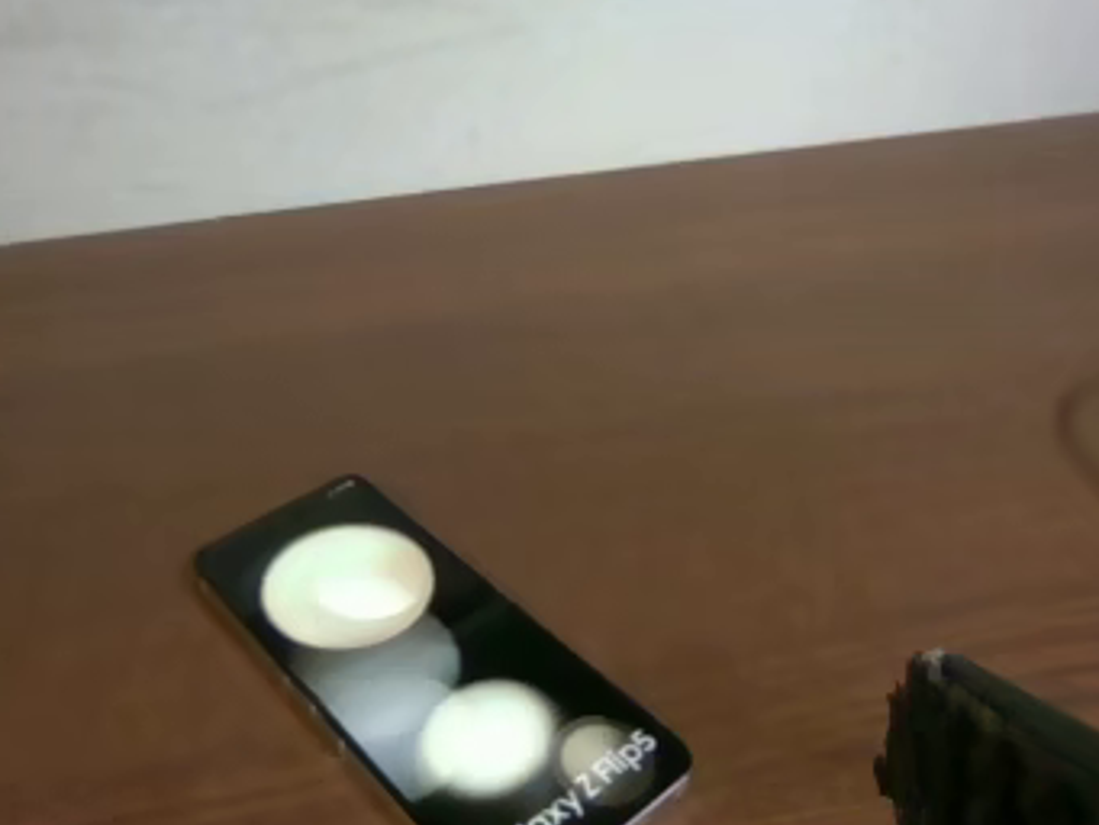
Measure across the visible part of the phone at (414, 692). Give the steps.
True size ≈ 6.9 cm
Edges: (348, 752), (513, 603)
Size in the image = sqrt((513 - 348)^2 + (752 - 603)^2) = 222 px
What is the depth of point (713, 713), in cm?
29.7
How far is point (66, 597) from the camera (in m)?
0.358
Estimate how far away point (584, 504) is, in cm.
38.1
